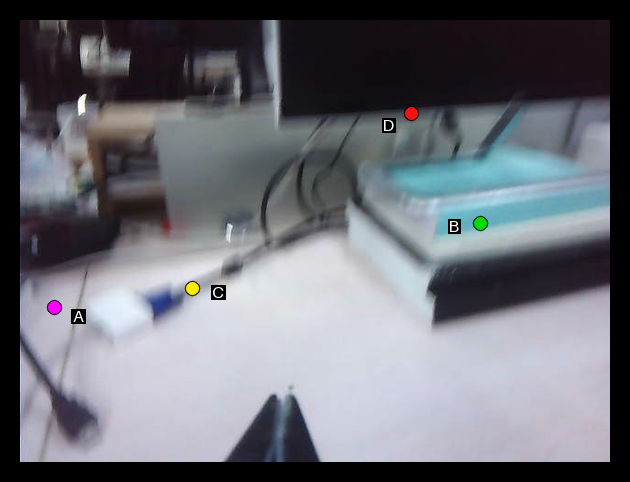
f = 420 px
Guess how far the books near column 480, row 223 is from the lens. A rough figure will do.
about 42 centimetres
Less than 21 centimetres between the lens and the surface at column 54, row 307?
no
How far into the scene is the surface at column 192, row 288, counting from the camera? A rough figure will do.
about 46 centimetres
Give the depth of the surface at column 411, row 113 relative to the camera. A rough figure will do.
about 41 centimetres
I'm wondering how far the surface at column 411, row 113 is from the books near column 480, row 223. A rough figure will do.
about 13 centimetres
